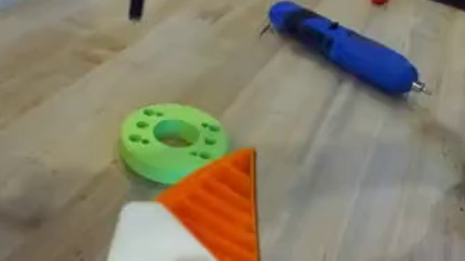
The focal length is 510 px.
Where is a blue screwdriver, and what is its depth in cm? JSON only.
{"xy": [362, 56], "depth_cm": 57.5}
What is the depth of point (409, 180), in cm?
46.8
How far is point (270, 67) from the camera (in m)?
0.581
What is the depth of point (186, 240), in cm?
14.2
